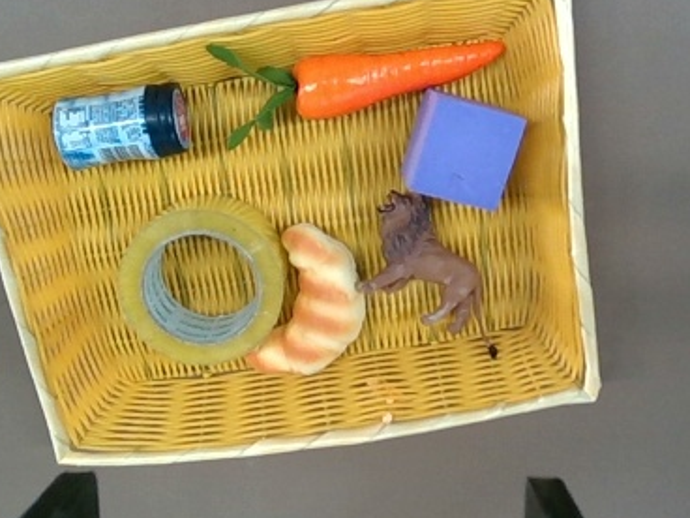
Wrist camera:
**If the frame stays fixed, which way must the picture move to put the tape in the centre, left or right?
A. left
B. right**
B. right

**Suppose I rotate this shot 90° clockwise to make it portrait. Will the croissant sit lower or higher in the frame than the tape?
A. higher
B. lower**
B. lower

